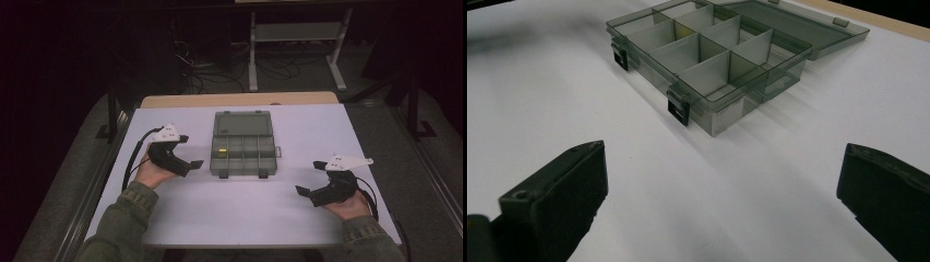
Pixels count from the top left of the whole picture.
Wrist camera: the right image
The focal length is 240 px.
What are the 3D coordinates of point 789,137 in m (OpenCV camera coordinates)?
(0.079, 0.006, 0.205)

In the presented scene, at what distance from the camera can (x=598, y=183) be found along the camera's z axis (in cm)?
8.3

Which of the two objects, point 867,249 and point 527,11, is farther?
point 527,11

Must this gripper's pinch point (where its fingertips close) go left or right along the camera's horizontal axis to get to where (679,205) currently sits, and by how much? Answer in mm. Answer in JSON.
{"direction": "left", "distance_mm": 22}

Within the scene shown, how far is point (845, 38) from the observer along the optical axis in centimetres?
28.4

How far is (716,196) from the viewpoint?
0.172 metres

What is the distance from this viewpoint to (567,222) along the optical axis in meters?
0.068

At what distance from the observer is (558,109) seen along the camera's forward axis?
0.247 metres

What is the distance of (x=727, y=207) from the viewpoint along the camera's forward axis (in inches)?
6.54

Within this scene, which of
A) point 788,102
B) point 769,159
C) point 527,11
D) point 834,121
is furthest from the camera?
point 527,11

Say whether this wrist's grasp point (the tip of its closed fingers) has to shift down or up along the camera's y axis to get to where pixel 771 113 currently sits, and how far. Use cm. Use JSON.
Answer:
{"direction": "up", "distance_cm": 2.2}

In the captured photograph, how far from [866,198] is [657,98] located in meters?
0.206

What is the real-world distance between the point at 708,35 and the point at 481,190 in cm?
25.2

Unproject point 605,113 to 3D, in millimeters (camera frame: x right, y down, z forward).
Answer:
(-93, -17, 238)

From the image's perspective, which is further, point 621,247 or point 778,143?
point 778,143

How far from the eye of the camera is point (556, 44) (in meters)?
0.347

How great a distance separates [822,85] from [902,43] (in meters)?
0.149

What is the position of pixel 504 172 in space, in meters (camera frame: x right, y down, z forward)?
(-0.162, 0.035, 0.197)

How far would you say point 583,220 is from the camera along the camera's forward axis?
0.075 metres

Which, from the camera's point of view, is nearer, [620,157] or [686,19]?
[620,157]

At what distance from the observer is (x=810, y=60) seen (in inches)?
10.13

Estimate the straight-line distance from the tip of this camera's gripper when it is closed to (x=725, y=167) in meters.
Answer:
0.080

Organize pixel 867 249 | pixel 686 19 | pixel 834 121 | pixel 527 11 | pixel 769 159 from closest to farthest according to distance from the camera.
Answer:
pixel 867 249 → pixel 769 159 → pixel 834 121 → pixel 686 19 → pixel 527 11

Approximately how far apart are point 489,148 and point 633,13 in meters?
0.213

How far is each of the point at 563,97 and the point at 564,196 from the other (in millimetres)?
231

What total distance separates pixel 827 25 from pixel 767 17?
85mm

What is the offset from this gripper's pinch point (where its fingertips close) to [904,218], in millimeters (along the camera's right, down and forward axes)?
(46, 17, -50)
